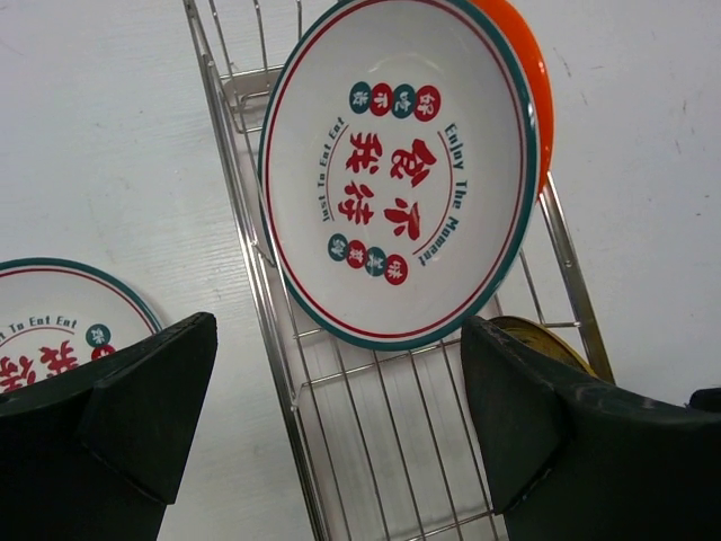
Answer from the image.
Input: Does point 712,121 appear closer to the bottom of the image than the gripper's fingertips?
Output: No
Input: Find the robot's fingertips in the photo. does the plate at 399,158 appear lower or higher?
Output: Higher
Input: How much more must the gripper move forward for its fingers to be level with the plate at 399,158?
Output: Approx. 5.1 inches
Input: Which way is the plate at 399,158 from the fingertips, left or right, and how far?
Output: Right: 1.2 inches
